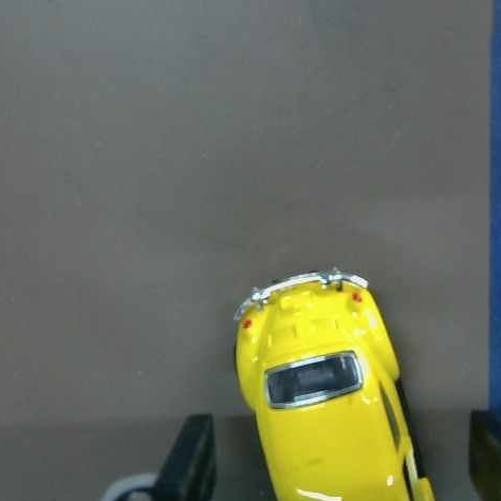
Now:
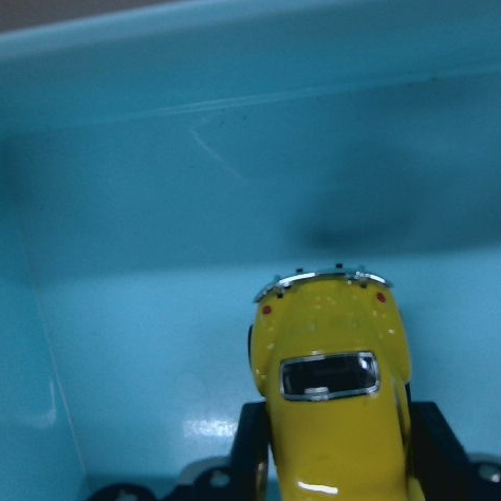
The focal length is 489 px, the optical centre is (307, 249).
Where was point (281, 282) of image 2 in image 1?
moved
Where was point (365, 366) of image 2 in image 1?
moved
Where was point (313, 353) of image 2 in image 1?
moved
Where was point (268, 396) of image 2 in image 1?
moved
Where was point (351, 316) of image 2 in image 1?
moved
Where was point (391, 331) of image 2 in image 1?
moved
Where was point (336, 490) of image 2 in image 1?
moved
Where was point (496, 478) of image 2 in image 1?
on the gripper
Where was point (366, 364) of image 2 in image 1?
moved
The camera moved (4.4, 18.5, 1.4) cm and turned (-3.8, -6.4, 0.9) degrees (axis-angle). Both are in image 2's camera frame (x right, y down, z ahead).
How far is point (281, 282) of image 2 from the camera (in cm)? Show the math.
In image 1: it moved, so can't triangulate
Estimated depth: about 15.2 cm
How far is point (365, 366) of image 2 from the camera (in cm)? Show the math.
In image 1: it moved, so can't triangulate
Estimated depth: about 12.9 cm
